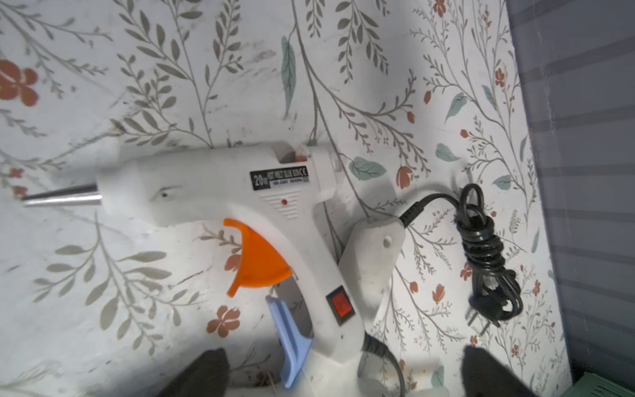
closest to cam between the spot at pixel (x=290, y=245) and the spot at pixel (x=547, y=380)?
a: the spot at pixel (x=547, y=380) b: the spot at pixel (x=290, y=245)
b
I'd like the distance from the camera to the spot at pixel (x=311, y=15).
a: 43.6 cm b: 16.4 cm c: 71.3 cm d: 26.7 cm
b
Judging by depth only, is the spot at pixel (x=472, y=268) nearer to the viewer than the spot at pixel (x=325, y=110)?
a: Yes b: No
b
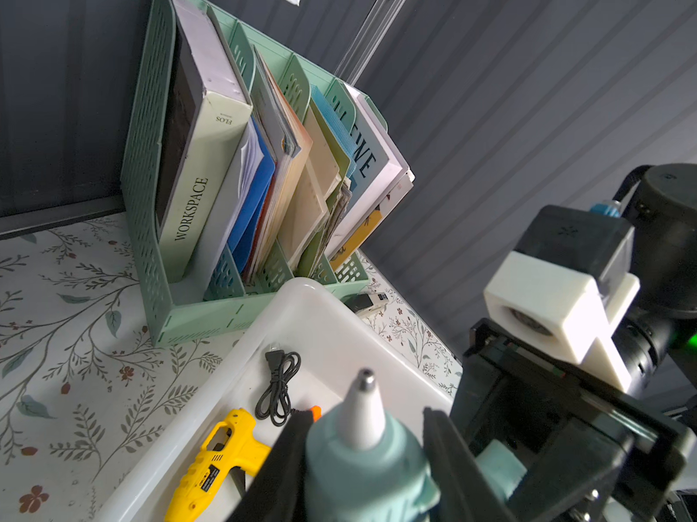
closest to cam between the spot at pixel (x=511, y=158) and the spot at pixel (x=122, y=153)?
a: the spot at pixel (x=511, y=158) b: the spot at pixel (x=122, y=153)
b
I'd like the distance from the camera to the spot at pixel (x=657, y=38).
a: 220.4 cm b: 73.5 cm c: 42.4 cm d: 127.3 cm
c
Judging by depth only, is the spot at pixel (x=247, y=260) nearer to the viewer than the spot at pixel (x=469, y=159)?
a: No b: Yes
b
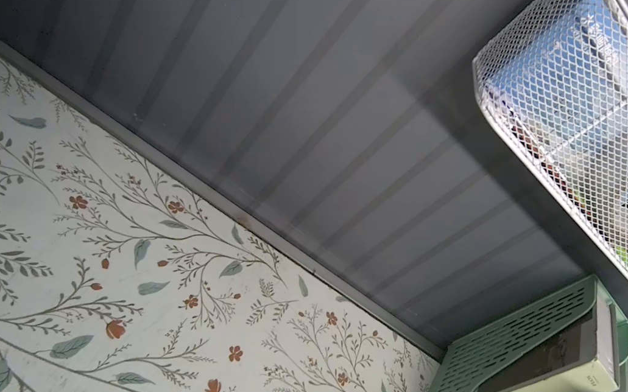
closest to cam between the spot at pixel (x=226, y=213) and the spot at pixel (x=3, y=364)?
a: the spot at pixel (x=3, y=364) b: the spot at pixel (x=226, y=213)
a
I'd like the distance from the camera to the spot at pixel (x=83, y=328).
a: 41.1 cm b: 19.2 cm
a
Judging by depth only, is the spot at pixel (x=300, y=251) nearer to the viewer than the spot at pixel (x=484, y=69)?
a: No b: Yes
a
